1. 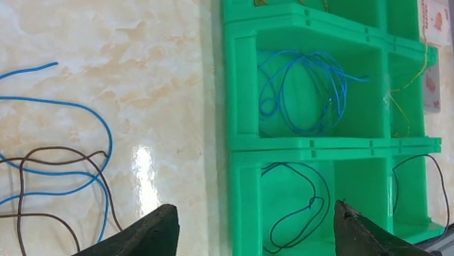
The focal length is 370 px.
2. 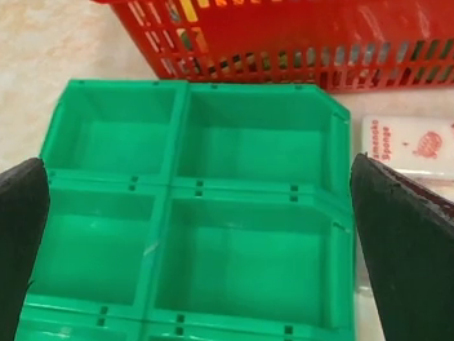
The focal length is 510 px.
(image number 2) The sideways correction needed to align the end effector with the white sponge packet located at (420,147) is 0.22 m to the right.
